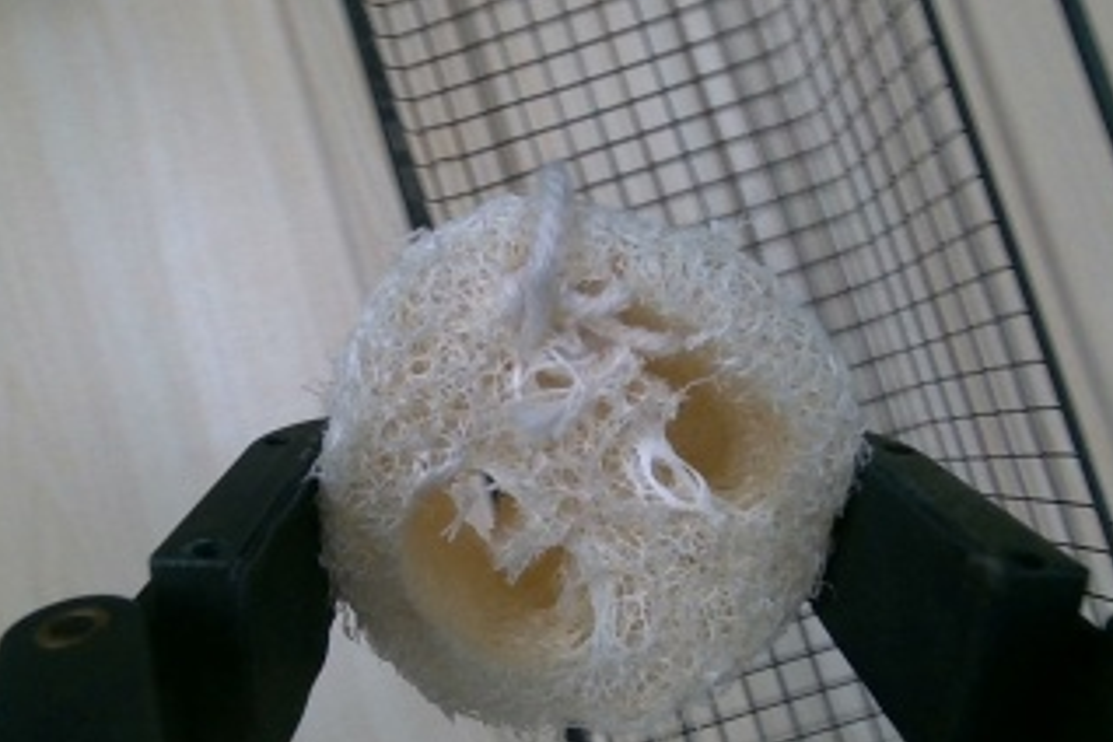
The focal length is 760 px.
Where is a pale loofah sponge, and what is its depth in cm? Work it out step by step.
Position in the image: (596, 435)
Endpoints: (486, 718), (667, 229)
Size in pixels = √((667 - 486)² + (718 - 229)²) = 521 px
True size ≈ 5.0 cm
Depth = focal length · true size / size in pixels = 760 · 5.0 / 521 = 7.3 cm
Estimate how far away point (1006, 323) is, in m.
0.264
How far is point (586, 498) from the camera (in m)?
0.071
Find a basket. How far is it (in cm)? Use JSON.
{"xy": [761, 110], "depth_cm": 27.5}
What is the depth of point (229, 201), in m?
0.287
